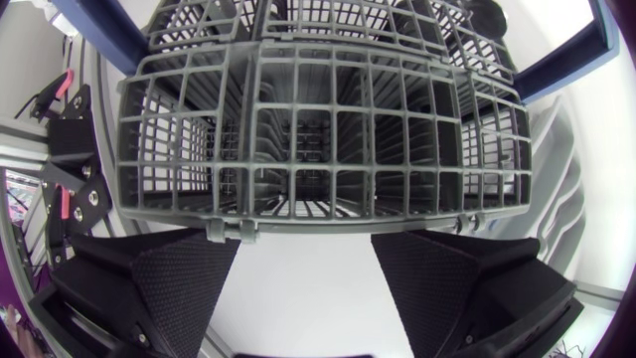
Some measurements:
What is the depth value of the point at <353, 322> (cm)? Round it. Tell me briefly.
19 centimeters or so.

What is the depth value of the point at <324, 310> (cm)? Round it. Tell me briefly.
19 centimeters or so.

What is the depth value of the point at <328, 315> (cm)? Round it. Tell me briefly.
19 centimeters or so.

What is the depth value of the point at <237, 334> (cm)? Round it. Tell me briefly.
18 centimeters or so.

What is the depth value of the point at <366, 302> (cm)? Round it. Tell me briefly.
19 centimeters or so.

What is the depth value of the point at <345, 345> (cm)? Round it. Tell me briefly.
19 centimeters or so.

Estimate, in the real 3D scene, the distance from the point at <312, 259> to the point at <345, 345>. Measure in cm. Round it. Tell me briefly.
About 11 centimeters.

